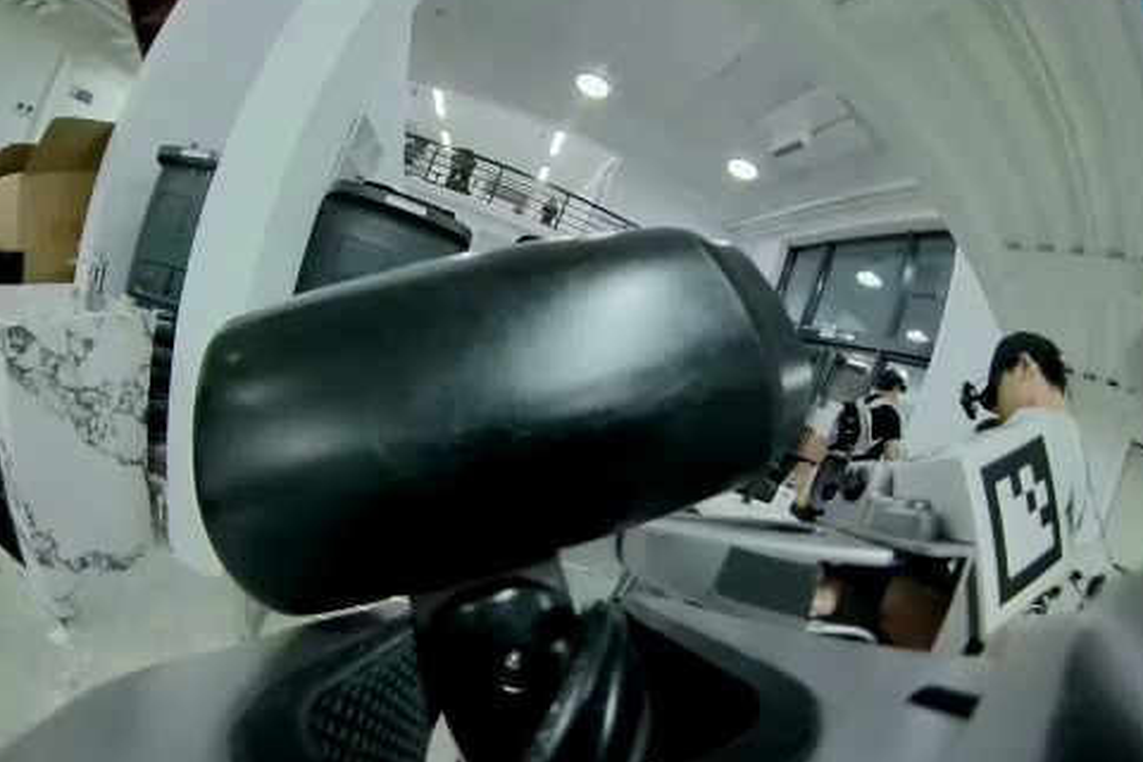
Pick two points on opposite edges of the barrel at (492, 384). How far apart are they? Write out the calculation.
Actual size ≈ 7.9 cm
Edges: (460, 255), (535, 557)
Size in pixels = √((535 - 460)² + (557 - 255)²) = 311 px
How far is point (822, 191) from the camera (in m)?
4.204
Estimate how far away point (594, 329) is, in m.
0.080
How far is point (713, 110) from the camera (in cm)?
407.2
